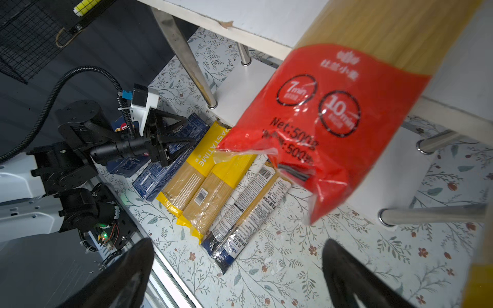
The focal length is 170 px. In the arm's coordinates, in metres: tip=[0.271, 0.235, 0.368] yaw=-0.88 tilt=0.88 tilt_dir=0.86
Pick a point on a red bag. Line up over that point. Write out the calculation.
Red bag: pixel (324, 117)
Spot straight below the gripper: (268, 233)
Gap right in the picture ≈ 0.046 m
Gap up in the picture ≈ 0.055 m
Picture right, in the arm's axes = (cos(yaw), sin(yaw)) = (cos(-0.88), sin(-0.88)) = (0.637, -0.771)
Picture up, in the arm's axes = (-sin(yaw), cos(yaw)) = (0.771, 0.637)
Move = gap right × picture right + gap up × picture up = 0.046 × (0.637, -0.771) + 0.055 × (0.771, 0.637) = (0.072, 0.000) m
New position = tip + move = (0.271, 0.235) + (0.072, 0.000) = (0.343, 0.235) m
Distance to move = √(0.072² + 0.000²) = 0.072 m
Lined up before the move (within 0.02 m)? 0.072 ≥ 0.02, so no
